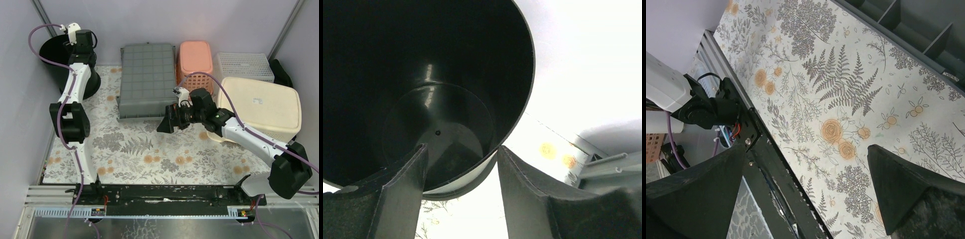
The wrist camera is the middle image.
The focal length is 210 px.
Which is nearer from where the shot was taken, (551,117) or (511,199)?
(511,199)

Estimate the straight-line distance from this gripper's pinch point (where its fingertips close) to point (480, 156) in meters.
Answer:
0.153

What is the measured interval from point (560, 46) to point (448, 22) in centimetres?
14.8

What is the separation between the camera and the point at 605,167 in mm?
327

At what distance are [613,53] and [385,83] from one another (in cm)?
28.0

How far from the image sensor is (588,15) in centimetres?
23.3

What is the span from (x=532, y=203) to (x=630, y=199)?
0.042 meters

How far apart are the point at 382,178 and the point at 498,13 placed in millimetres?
182

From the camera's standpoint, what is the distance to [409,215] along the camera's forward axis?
0.096 m

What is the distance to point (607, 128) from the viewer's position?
35.9 centimetres

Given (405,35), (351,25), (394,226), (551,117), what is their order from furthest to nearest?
(551,117)
(405,35)
(351,25)
(394,226)

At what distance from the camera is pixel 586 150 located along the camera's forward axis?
41.5 cm

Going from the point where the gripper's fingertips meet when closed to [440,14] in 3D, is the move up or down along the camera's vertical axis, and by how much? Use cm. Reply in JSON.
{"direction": "up", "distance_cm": 13.8}

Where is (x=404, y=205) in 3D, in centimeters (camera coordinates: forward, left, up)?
(8.9, 3.4, -3.7)

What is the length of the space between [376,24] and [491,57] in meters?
0.134

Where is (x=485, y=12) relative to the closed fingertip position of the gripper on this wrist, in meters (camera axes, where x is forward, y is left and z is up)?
(0.064, -0.016, 0.126)

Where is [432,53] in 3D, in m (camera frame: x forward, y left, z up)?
(0.283, 0.068, 0.088)

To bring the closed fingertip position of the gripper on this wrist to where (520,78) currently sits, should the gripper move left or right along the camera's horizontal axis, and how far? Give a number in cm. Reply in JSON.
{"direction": "right", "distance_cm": 4.9}

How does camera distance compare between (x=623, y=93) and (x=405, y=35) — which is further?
(x=623, y=93)

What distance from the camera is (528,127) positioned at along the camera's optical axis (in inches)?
16.58

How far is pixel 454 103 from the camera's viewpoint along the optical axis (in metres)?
0.321

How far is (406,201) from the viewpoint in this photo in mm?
92

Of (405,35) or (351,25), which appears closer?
(351,25)

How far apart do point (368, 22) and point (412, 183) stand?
7.92 inches

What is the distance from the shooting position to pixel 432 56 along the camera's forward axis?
28.7 centimetres

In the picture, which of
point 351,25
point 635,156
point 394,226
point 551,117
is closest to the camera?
point 394,226

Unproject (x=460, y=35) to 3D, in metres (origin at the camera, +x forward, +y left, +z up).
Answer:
(0.254, 0.027, 0.099)
